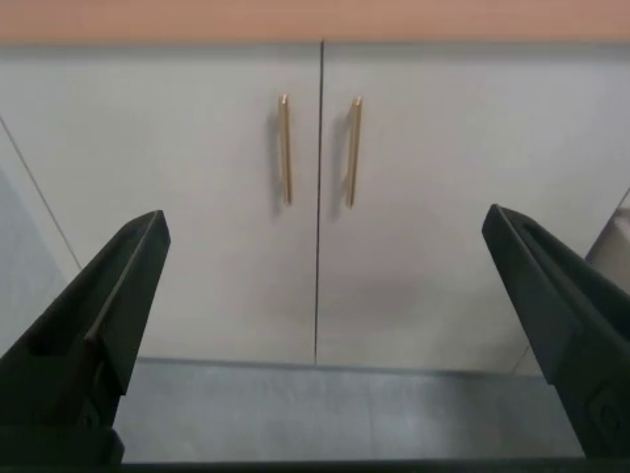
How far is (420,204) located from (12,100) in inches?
19.49

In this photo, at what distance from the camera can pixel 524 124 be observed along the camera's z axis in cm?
48.1

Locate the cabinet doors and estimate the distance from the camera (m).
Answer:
(206, 197), 0.549 m

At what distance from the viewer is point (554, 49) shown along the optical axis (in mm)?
422

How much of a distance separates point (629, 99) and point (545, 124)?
8.2cm

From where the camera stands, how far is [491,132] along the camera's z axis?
1.597ft

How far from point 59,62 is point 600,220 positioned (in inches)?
26.90

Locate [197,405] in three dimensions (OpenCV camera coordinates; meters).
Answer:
(-0.250, 0.356, 0.885)

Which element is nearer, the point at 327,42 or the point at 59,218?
the point at 327,42

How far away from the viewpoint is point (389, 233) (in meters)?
0.598

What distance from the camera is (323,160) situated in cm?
51.2

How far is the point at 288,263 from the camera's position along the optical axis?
64.0 centimetres

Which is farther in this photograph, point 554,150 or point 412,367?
point 412,367

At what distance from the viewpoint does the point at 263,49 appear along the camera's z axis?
418 mm

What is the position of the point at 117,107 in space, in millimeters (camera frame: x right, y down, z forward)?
(-218, -143, 459)

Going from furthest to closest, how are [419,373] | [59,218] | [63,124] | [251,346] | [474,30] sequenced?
[419,373], [251,346], [59,218], [63,124], [474,30]

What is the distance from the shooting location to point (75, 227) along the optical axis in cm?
58.5

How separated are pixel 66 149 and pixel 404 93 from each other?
397 mm
